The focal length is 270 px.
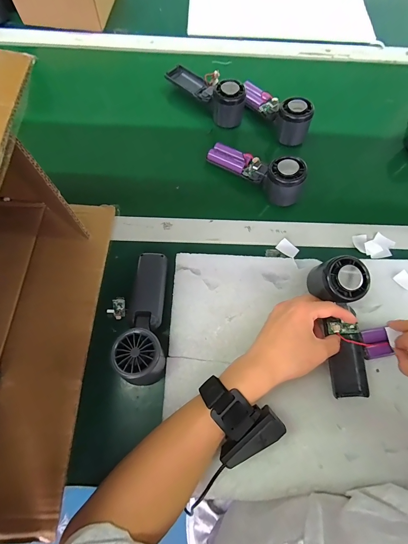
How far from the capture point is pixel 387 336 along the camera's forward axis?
1.103ft

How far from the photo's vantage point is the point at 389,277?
38.2 cm

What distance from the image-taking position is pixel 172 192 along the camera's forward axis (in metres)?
0.511

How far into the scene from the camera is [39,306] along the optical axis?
1.174 feet

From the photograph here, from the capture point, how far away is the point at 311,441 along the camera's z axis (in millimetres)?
300

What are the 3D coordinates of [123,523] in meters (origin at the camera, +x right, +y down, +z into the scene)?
(-0.067, 0.209, 0.227)

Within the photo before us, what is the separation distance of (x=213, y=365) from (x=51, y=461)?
0.658 ft

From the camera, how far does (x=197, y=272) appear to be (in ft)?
1.228

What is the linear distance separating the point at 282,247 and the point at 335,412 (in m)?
0.220

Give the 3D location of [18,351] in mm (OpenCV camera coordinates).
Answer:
(-228, 98, 335)

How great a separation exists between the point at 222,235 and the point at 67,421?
30.7cm

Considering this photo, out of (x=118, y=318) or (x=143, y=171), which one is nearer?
(x=118, y=318)

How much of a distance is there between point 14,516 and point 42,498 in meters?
0.031

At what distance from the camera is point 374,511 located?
0.245 meters

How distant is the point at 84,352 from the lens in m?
0.336

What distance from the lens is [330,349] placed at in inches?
11.60

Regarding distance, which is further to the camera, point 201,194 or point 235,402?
point 201,194

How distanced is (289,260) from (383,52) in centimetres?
55.1

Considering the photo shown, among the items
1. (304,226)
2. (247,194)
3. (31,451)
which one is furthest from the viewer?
(247,194)

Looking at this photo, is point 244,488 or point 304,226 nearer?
point 244,488

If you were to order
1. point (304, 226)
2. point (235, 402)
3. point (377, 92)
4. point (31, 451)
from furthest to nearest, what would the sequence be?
point (377, 92) > point (304, 226) > point (31, 451) > point (235, 402)

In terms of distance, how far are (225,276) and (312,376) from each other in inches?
6.49

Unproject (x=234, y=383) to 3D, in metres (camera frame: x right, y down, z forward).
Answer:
(0.030, 0.111, 0.272)
